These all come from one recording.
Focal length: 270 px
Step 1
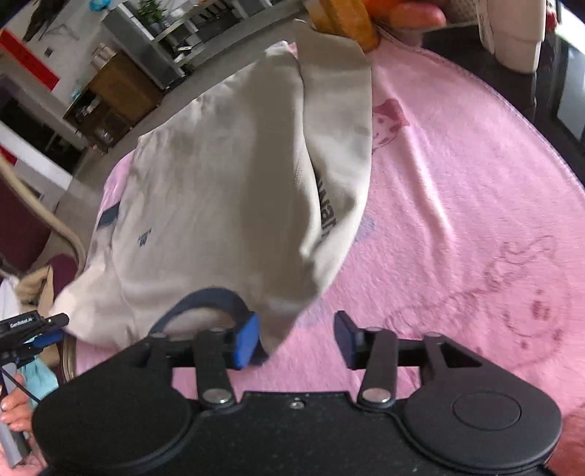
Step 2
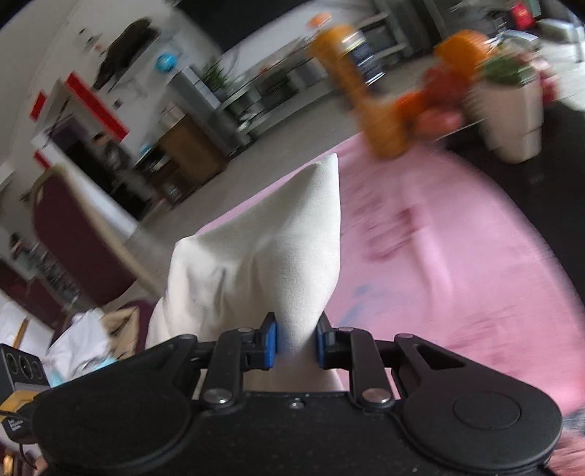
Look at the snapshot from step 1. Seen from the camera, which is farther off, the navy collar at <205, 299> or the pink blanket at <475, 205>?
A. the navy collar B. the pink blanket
A.
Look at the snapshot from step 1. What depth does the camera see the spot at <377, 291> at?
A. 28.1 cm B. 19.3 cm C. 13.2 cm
B.
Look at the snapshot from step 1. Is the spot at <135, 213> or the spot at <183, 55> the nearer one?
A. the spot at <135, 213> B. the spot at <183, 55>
A.
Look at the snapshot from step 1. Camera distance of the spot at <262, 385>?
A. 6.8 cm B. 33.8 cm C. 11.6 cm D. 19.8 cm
D.
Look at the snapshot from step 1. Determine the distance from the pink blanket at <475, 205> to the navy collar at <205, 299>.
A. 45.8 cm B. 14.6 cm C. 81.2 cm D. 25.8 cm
D.
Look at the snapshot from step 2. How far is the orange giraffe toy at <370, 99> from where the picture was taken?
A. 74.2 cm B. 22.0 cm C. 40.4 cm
C.
